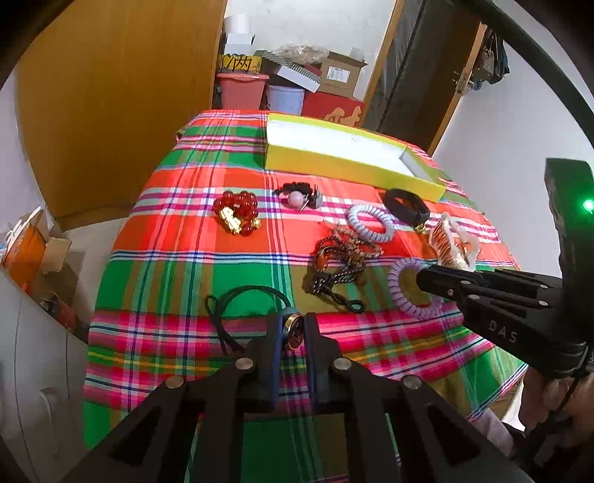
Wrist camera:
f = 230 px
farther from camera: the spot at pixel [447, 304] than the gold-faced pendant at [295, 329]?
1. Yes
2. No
1
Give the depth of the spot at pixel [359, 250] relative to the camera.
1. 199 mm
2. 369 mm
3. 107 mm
1
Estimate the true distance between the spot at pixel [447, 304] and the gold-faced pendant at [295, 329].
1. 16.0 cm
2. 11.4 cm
1
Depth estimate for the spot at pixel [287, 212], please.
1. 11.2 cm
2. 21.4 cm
2
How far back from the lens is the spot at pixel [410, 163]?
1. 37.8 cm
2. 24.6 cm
1
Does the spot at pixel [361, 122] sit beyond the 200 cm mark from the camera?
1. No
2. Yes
1
